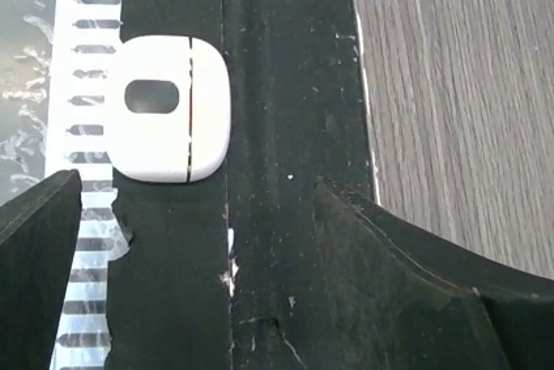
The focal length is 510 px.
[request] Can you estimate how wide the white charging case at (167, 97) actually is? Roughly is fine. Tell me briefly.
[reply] About 4 centimetres.
